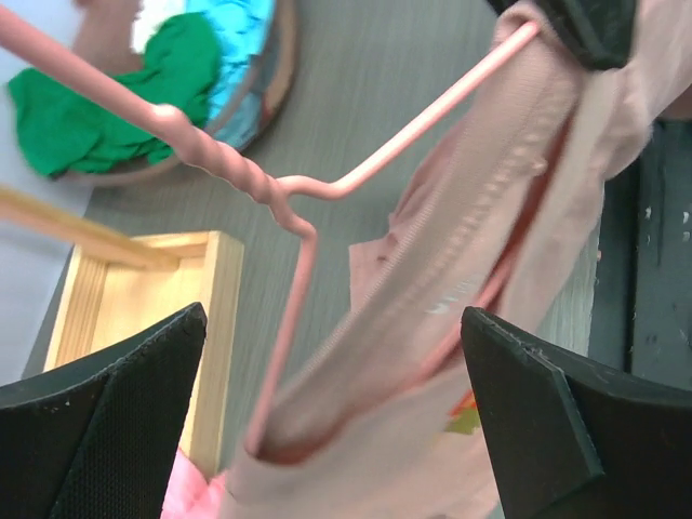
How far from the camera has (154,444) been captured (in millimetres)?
108

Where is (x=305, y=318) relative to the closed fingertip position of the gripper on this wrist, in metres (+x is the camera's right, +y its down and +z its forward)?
(-0.043, 0.045, 0.327)

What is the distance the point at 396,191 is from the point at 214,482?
36.3 centimetres

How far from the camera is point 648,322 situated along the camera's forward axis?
1.199 ft

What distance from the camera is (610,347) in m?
0.375

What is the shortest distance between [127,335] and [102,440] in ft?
1.725

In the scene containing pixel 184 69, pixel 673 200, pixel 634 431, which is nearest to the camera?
pixel 634 431

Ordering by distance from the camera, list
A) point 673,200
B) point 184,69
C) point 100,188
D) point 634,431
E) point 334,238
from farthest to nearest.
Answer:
point 100,188, point 184,69, point 334,238, point 673,200, point 634,431

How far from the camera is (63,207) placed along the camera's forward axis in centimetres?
63.7

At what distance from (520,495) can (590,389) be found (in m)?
0.045

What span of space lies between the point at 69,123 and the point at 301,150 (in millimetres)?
335

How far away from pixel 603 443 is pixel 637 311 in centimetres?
36.7

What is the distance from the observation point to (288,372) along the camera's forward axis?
1.523 feet

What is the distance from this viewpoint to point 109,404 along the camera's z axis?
0.284 feet

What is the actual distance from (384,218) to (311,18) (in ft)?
1.132

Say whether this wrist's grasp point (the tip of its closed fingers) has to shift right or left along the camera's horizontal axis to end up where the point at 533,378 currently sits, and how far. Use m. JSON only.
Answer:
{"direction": "right", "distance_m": 0.046}

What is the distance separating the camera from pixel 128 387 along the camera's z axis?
94 millimetres

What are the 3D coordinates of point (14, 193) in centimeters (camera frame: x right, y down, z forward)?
(-29.3, -6.1, 37.0)

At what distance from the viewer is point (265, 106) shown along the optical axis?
0.531m

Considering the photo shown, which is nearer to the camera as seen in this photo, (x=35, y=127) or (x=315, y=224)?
(x=315, y=224)

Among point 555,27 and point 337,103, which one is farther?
point 337,103

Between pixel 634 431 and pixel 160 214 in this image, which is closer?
pixel 634 431

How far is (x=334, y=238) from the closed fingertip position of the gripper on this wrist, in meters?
0.347

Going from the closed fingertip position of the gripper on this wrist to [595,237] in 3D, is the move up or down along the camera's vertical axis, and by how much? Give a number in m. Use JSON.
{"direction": "up", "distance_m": 0.042}

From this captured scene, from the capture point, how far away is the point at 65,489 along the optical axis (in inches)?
2.86

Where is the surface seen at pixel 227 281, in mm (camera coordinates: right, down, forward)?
(-139, 23, 495)

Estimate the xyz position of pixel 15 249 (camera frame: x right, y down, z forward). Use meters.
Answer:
(-0.460, -0.018, 0.582)
